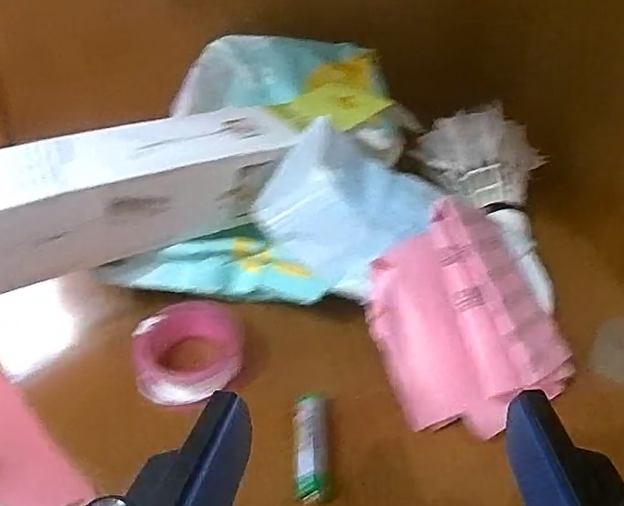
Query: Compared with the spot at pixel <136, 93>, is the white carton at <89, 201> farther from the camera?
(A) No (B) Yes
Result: A
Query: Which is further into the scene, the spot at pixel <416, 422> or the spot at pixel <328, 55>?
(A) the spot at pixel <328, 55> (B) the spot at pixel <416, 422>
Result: A
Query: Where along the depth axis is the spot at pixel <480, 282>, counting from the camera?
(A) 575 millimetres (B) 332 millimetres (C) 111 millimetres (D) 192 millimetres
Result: D
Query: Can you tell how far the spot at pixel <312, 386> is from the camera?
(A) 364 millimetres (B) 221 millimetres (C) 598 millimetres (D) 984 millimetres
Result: B
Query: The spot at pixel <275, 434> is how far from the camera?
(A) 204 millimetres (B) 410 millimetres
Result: A
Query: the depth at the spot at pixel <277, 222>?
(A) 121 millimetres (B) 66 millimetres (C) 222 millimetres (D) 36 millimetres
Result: C
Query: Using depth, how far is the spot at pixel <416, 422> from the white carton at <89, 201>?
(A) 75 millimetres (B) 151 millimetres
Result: B
